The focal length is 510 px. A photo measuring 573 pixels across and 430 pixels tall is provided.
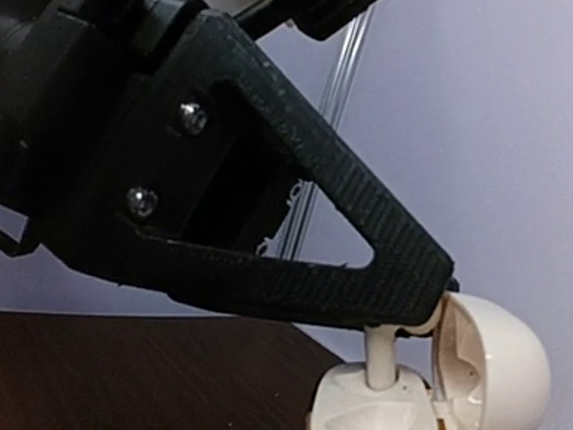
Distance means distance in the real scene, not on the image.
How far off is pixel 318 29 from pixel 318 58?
77.8 cm

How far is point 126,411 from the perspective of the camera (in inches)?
20.25

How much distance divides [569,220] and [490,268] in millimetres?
133

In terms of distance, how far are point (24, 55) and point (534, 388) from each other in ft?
0.392

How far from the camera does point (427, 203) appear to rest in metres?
0.764

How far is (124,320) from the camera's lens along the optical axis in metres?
0.729

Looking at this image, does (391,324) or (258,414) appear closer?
(391,324)

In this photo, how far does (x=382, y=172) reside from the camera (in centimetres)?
84.4

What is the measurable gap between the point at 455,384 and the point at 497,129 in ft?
2.225

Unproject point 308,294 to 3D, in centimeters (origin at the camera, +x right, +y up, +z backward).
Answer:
(0.4, -1.5, -9.7)

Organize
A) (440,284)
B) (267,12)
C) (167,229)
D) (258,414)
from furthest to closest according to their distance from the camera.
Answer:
(258,414), (267,12), (167,229), (440,284)

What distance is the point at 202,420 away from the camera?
1.785 ft

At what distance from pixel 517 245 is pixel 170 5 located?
639 millimetres

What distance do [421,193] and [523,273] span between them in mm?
216

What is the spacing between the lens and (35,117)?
100 mm

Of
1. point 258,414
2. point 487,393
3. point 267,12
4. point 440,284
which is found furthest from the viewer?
point 258,414

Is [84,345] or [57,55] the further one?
[84,345]

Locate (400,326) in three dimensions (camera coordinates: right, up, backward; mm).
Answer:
(22, -22, -95)

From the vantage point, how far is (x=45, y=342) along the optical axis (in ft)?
1.931

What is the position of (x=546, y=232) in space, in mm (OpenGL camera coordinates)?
(344, -26, -610)

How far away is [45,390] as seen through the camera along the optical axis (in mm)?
495

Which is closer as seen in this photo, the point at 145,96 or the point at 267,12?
the point at 145,96

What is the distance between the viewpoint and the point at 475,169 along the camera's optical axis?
27.80 inches
